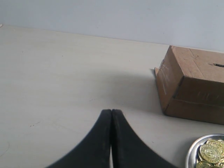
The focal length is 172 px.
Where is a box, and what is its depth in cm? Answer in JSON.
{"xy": [196, 88], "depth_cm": 31.9}
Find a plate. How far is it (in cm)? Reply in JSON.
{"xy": [192, 151], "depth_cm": 29.3}
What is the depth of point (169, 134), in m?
0.331
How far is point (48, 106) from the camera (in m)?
0.350
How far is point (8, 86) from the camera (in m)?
0.383
